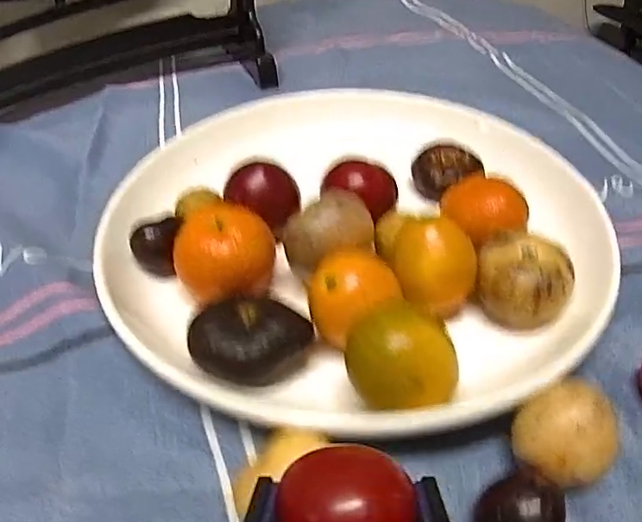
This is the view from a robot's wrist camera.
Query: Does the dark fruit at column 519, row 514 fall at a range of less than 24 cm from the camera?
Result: yep
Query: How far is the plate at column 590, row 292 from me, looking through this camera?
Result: From the viewpoint of this photo, the plate at column 590, row 292 is 22 cm away.
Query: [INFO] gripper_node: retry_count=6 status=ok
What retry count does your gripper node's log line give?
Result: 6
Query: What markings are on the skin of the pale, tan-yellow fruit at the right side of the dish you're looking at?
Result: It has dark brownish blotches and spots on its skin.
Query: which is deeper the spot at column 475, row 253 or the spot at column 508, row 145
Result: Checking the spot at column 475, row 253 against the spot at column 508, row 145, the farther from the camera turns out to be the spot at column 508, row 145.
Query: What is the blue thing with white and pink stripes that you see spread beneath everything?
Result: A cloth
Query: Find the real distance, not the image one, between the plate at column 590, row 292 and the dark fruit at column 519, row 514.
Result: As the crow flies, the plate at column 590, row 292 to the dark fruit at column 519, row 514 is 11 cm.
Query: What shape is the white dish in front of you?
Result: Oval
